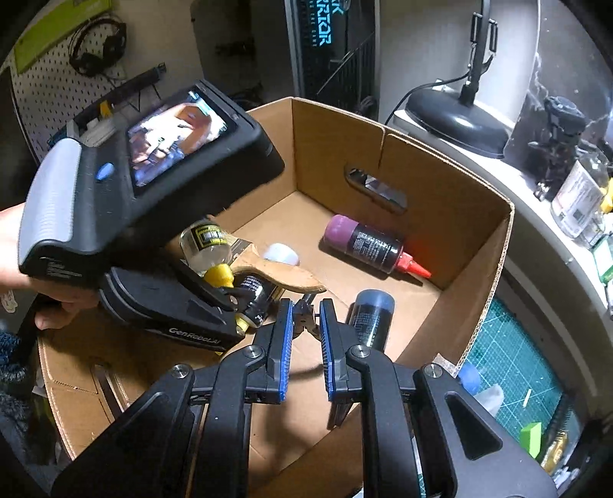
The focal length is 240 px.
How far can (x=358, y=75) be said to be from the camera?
286mm

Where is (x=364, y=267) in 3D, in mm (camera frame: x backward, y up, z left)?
(-279, -25, -72)

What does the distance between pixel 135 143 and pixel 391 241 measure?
247mm

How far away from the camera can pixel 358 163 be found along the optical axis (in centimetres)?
24.3

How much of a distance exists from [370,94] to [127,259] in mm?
397

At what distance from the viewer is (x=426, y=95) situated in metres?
0.23

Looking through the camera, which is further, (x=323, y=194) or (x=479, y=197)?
(x=323, y=194)

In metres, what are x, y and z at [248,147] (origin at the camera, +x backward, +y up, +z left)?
(-0.073, 0.033, 0.019)

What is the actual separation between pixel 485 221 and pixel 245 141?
19.7cm

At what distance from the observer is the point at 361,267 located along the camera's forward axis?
279mm

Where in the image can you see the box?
(422, 142)

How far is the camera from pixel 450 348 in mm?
94

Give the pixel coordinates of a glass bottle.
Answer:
(579, 199)

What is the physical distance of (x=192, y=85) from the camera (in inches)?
3.78

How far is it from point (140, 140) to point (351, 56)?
328 millimetres

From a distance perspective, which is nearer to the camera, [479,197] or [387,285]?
[479,197]

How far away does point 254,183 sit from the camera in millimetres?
89

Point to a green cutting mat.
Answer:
[510,368]

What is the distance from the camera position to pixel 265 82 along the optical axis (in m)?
0.29
